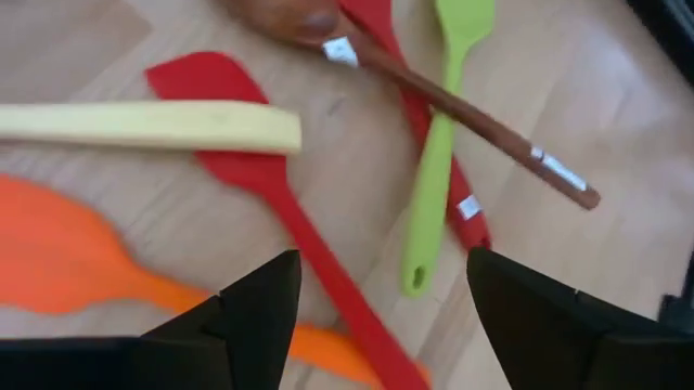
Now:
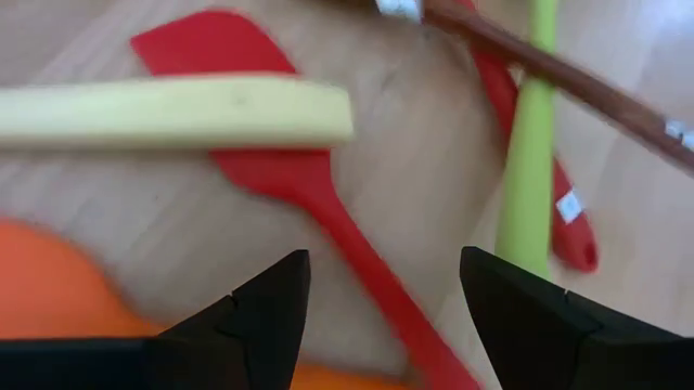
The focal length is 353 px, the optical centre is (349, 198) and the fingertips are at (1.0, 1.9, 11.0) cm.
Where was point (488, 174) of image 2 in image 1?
[408, 180]
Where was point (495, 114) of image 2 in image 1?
[413, 136]
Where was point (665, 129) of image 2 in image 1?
[530, 153]
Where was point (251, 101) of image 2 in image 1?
[228, 120]
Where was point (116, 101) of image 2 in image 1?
[132, 115]
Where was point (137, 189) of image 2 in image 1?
[142, 177]
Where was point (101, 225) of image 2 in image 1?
[115, 202]
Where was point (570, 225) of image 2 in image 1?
[469, 221]
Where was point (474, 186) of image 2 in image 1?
[396, 188]
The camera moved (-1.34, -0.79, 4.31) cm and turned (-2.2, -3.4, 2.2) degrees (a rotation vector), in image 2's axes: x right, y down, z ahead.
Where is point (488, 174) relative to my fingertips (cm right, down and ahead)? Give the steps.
Same point in image 1: (408, 180)
Lens distortion: small
Without the rotation = (408, 180) rotated by (2.2, 3.4, -2.2) degrees = (429, 163)
Shift in x = 429 - 488 = -59 px
Pixels from centre = 429 - 349 = 80 px
Depth = (focal length * move right - pixels from centre * move ahead) / shift = (353 * (-1.34) - 80 * 4.31) / (-59) = (-473.02 - 344.8) / (-59) = -817.82 / (-59) = 13.9 cm
Right of the camera = (x - centre x) * depth / focal length = (488 - 349) * 13.9 / 353 = 5.5 cm
Down from the camera = (y - centre y) * depth / focal length = (174 - 198) * 13.9 / 353 = -0.9 cm
Offset = (right, down, depth) - fingertips = (5.5, -0.9, 13.9) - (1.0, 1.9, 11.0) = (4.5, -2.8, 2.9) cm
Between the fingers? no
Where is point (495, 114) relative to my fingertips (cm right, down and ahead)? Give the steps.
Same point in image 1: (413, 136)
Lens distortion: small
Without the rotation = (413, 136) rotated by (2.2, 3.4, -2.2) degrees = (433, 118)
Shift in x = 433 - 495 = -62 px
Pixels from centre = 433 - 349 = 84 px
Depth = (focal length * move right - pixels from centre * move ahead) / shift = (353 * (-1.34) - 84 * 4.31) / (-62) = (-473.02 - 362.04) / (-62) = -835.06 / (-62) = 13.5 cm
Right of the camera = (x - centre x) * depth / focal length = (495 - 349) * 13.5 / 353 = 5.6 cm
Down from the camera = (y - centre y) * depth / focal length = (114 - 198) * 13.5 / 353 = -3.2 cm
Offset = (right, down, depth) - fingertips = (5.6, -3.2, 13.5) - (1.0, 1.9, 11.0) = (4.6, -5.1, 2.5) cm
Between the fingers? no
